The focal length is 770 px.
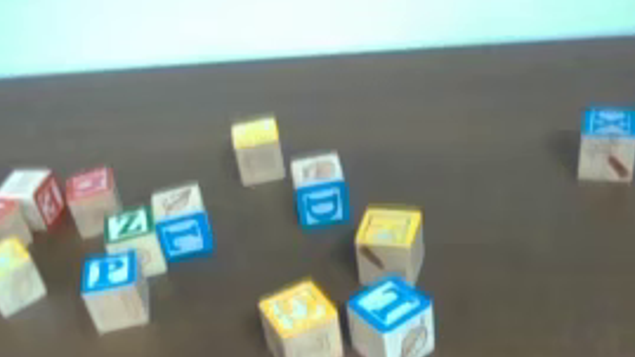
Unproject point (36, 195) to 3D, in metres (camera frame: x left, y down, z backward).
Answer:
(0.189, 0.011, -0.503)

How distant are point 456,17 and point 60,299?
0.39 m

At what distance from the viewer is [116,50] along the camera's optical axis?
28.05 inches

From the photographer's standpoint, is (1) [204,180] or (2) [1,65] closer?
(1) [204,180]

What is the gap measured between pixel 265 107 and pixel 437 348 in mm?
292

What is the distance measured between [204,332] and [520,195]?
0.21 metres

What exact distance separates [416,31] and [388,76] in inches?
2.11

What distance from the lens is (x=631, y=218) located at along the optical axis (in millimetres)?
447

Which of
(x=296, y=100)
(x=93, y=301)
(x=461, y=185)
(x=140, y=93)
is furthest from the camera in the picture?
(x=140, y=93)

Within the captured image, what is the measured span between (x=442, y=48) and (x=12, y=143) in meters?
0.36

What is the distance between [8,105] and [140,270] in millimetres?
348

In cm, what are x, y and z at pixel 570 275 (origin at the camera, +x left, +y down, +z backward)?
(-13.2, 5.2, -41.4)

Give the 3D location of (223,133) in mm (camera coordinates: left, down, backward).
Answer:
(74, -34, -594)

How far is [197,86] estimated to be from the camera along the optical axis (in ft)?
2.19

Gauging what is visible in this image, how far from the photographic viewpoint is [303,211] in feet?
1.55

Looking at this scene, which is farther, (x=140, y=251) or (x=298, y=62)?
(x=298, y=62)

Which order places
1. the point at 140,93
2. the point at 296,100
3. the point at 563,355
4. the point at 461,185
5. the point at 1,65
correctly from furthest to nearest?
the point at 1,65, the point at 140,93, the point at 296,100, the point at 461,185, the point at 563,355

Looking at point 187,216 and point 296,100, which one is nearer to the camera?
point 187,216

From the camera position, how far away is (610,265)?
41.7 centimetres

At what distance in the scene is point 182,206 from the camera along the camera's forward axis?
461 mm

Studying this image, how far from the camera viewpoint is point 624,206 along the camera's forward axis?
0.46m

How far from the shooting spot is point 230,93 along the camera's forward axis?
2.119 ft

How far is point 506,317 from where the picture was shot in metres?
0.39
